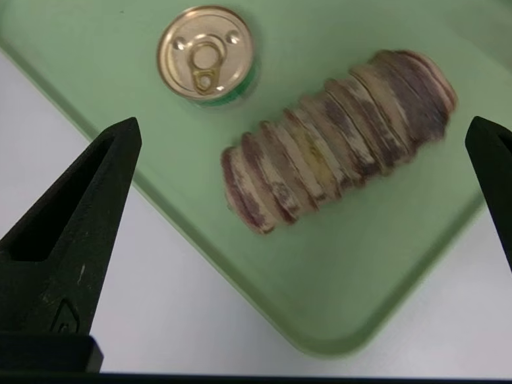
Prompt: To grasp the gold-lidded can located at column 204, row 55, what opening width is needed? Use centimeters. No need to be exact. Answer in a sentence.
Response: The gold-lidded can located at column 204, row 55 is approximately 6 centimeters in width.

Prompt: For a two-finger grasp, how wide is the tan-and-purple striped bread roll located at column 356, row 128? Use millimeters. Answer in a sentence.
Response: The real-world width of the tan-and-purple striped bread roll located at column 356, row 128 is close to 64 millimeters.

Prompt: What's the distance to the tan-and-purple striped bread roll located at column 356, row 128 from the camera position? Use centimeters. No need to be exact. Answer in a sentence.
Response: The tan-and-purple striped bread roll located at column 356, row 128 has a depth from the camera of 25 centimeters.

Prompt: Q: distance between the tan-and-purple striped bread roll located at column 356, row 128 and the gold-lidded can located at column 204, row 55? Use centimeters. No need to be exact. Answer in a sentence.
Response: The actual distance between the tan-and-purple striped bread roll located at column 356, row 128 and the gold-lidded can located at column 204, row 55 is close to 11 centimeters.

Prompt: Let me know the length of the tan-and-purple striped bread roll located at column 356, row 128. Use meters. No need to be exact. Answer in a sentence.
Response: A ruler laid along the tan-and-purple striped bread roll located at column 356, row 128 would read about 0.15 meters.

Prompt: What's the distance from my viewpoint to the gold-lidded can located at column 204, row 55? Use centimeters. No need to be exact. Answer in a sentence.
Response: Looking through the camera, the gold-lidded can located at column 204, row 55 is about 28 centimeters away.

